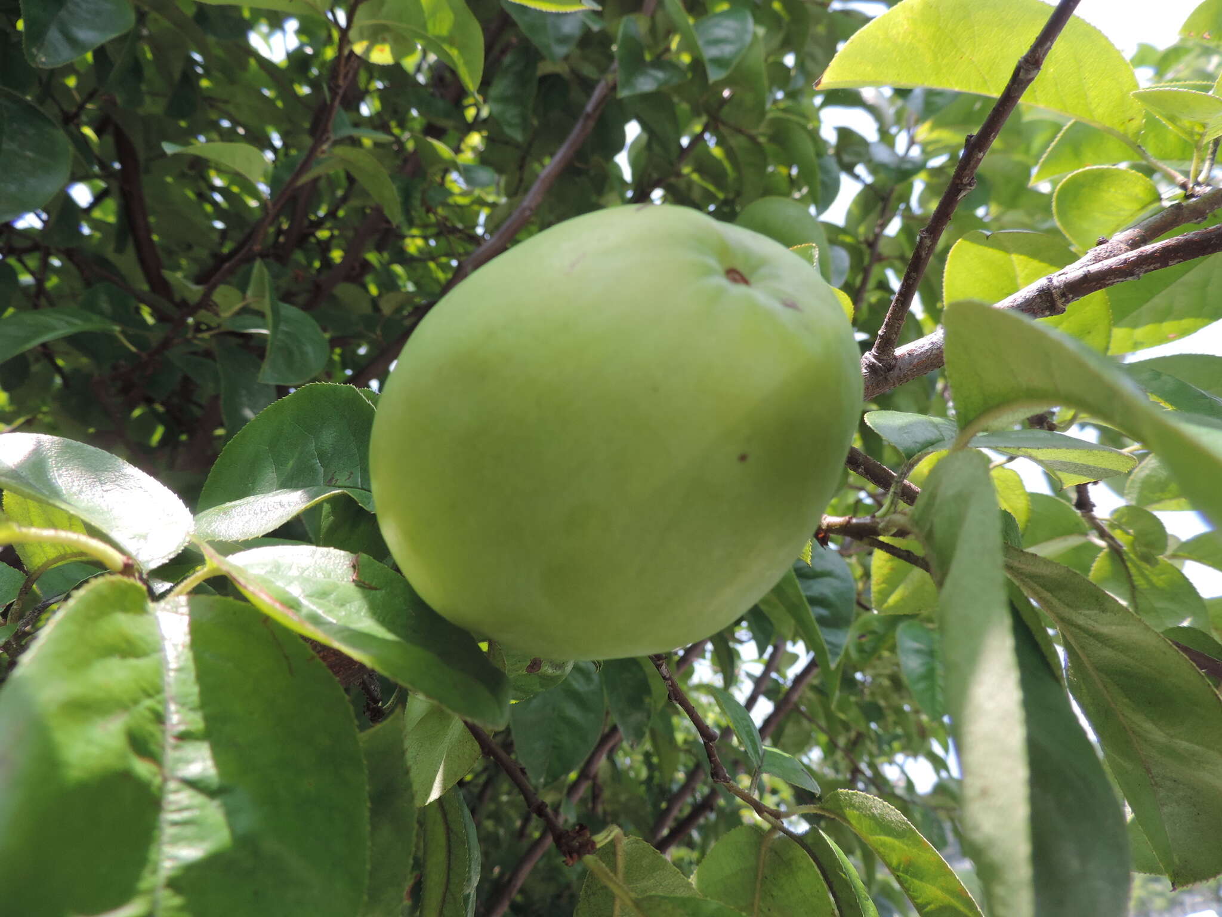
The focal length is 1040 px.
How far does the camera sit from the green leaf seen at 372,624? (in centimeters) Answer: 18.9cm
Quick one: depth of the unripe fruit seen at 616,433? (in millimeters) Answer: 174mm
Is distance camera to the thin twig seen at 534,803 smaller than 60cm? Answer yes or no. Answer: yes
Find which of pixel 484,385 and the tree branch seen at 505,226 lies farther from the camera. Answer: the tree branch seen at 505,226
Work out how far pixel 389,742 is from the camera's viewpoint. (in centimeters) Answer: 24.1cm
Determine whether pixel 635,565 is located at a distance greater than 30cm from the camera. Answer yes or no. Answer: no
